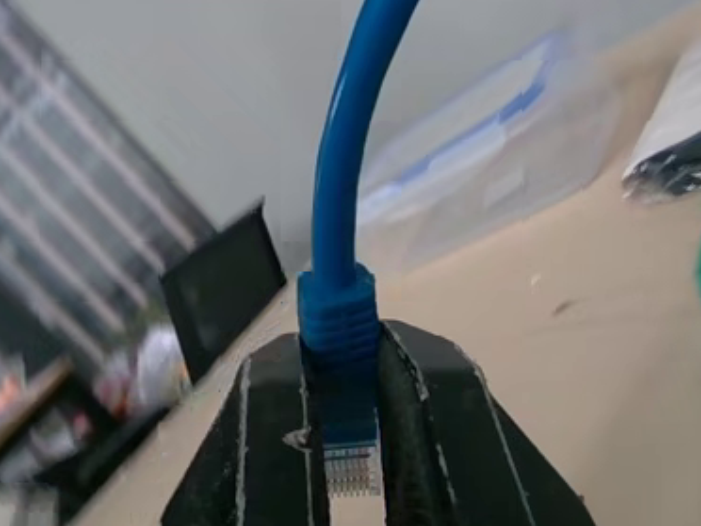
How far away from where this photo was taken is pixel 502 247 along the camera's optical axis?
0.481 metres

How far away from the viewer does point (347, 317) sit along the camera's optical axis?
0.087 meters

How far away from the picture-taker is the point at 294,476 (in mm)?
64

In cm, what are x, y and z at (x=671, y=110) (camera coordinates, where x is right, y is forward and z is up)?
(16.5, 40.4, 7.9)

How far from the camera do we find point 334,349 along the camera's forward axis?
89mm

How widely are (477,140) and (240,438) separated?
404mm

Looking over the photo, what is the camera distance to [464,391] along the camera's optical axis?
0.248 ft

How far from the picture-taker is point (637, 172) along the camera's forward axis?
0.379 metres

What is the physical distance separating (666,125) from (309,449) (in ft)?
1.214

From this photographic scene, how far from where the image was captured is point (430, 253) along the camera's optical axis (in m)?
0.548

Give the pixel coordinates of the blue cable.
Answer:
[385, 63]

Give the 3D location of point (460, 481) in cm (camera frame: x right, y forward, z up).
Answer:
(0.9, 6.5, -1.9)

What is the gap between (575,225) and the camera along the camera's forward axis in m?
0.432
